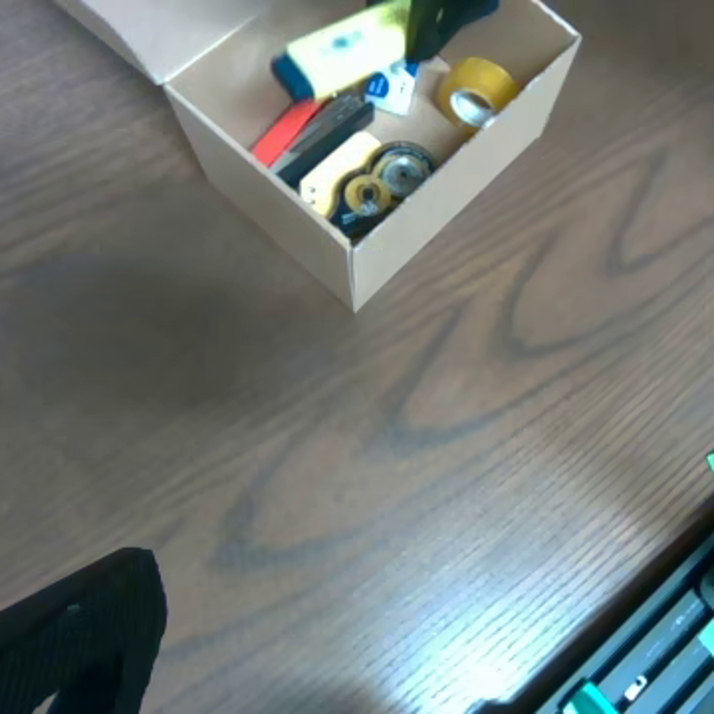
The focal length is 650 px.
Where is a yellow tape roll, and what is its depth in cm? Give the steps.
Pixel: (476, 88)
Opposite edges: (449, 115), (499, 68)
Apparent size = sqrt((499 - 449)^2 + (115 - 68)^2) = 69 px
Real size ≈ 4.6 cm
Depth = focal length * real size / apparent size = 650 * 4.6 / 69 = 43.3 cm
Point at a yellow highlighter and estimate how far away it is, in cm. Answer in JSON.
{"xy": [350, 50], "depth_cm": 27.7}
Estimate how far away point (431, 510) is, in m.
0.39
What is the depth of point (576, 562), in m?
0.39
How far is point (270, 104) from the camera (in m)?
0.42
